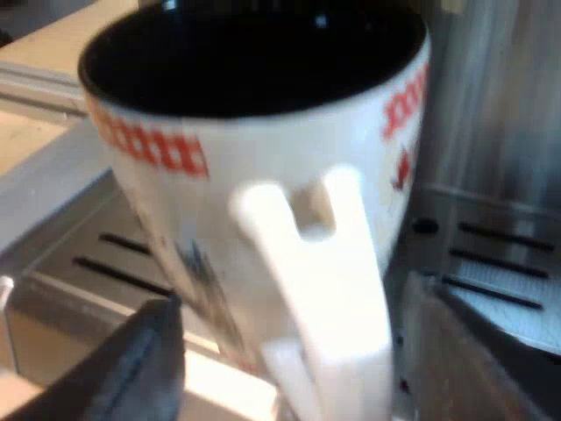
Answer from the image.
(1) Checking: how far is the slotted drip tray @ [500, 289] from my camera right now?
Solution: 8.1 inches
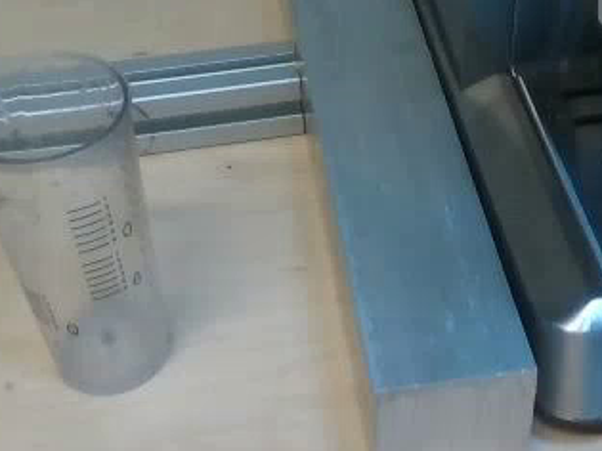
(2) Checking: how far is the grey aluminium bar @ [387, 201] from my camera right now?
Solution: 15.4 inches
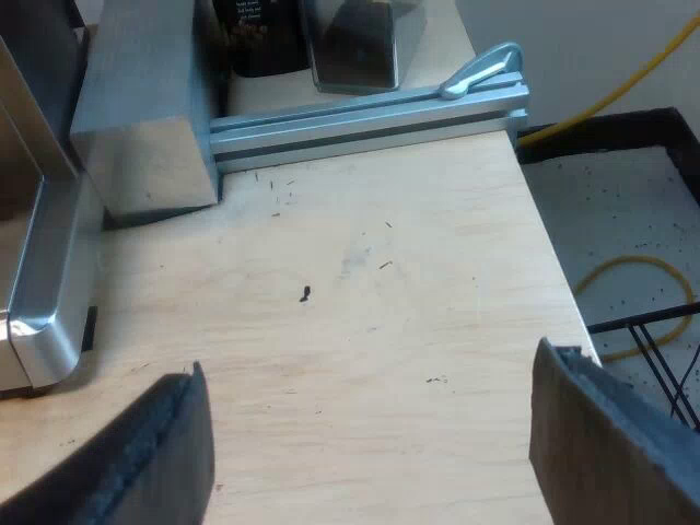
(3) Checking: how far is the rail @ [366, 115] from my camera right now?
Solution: 19.7 inches
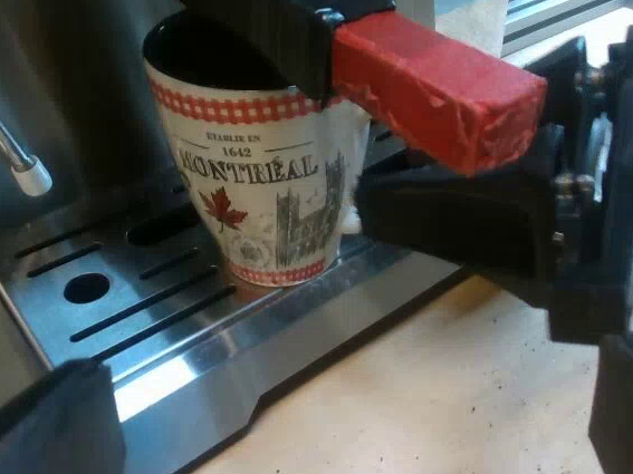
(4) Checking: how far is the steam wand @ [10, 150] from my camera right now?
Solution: 11.4 inches
